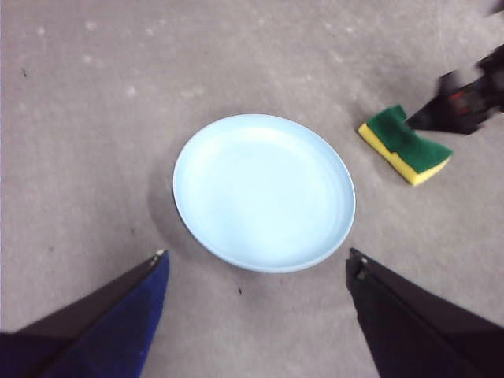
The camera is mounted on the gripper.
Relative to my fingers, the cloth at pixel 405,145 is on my right.
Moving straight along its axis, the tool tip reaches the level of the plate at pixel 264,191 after 26.7 cm.
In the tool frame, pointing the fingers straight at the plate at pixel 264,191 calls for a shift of 0.7 cm to the right and 7.4 cm down.
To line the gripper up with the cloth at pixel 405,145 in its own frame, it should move 18.5 cm to the right and 3.4 cm down.
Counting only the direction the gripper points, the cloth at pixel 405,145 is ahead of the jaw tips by 32.8 cm.
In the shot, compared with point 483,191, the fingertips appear lower.
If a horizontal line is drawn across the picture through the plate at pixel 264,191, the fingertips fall below it.
